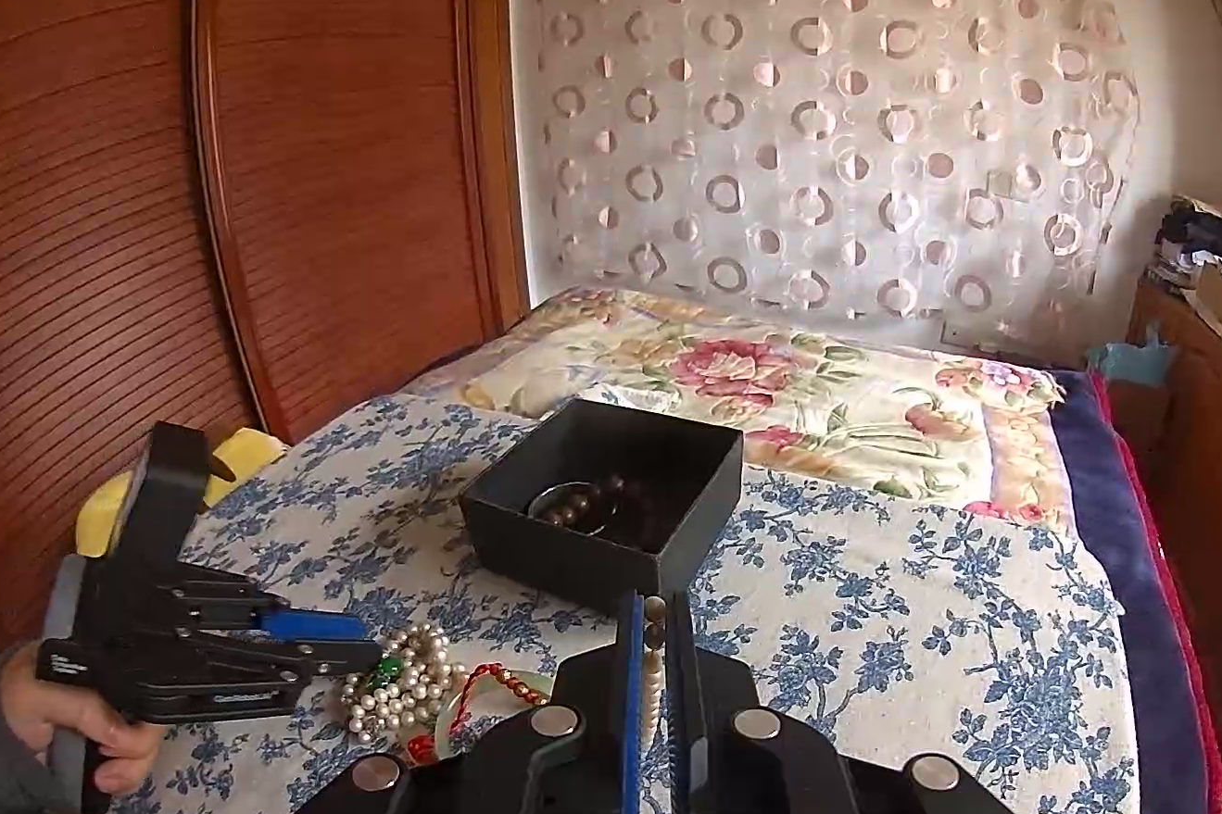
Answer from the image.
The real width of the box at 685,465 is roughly 15.0 cm.
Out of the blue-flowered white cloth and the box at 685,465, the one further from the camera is the box.
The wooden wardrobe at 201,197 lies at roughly 64.6 cm from the camera.
